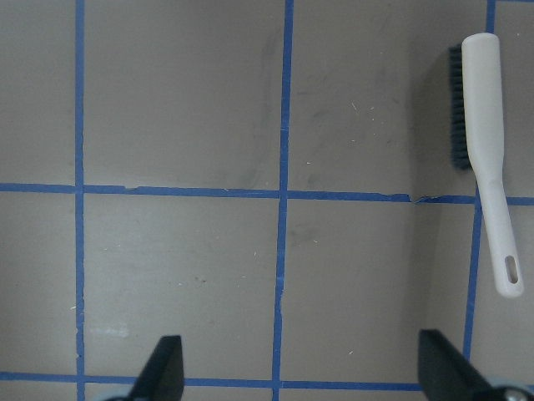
The brush handle at <481, 56>: how do the jaws need to move on all three axes to get there? Answer: 20.7 centimeters to the right; 18.3 centimeters up; 26.5 centimeters forward
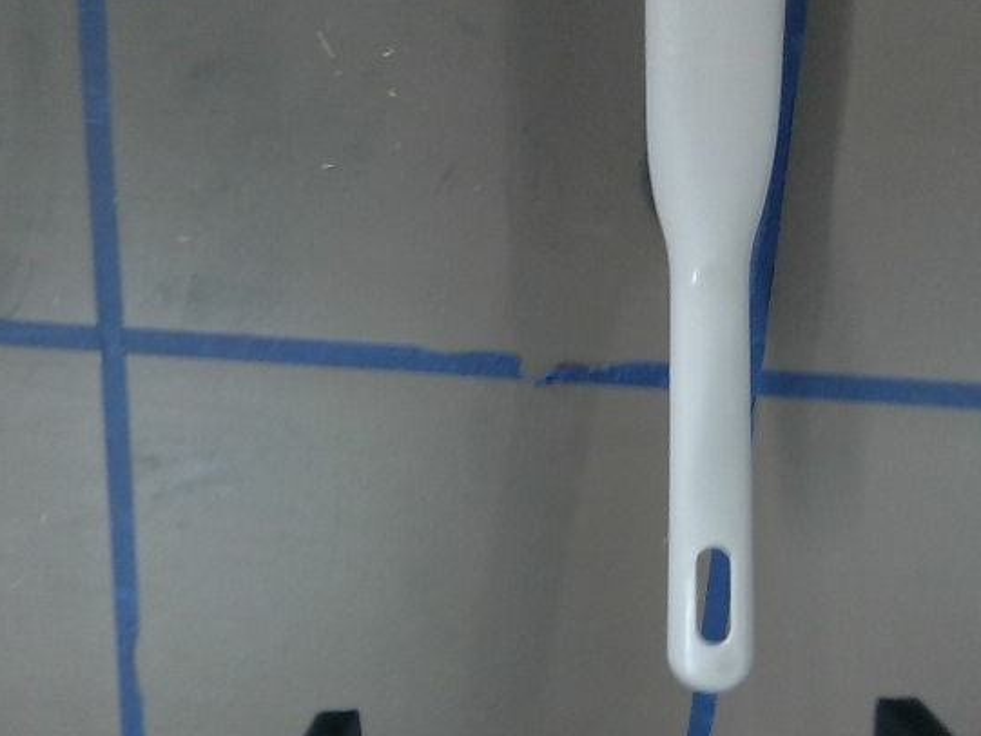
The brush handle: how do the jaws need to move on all three axes to get there? Answer: 3.2 centimeters to the right; 15.7 centimeters up; 8.8 centimeters forward
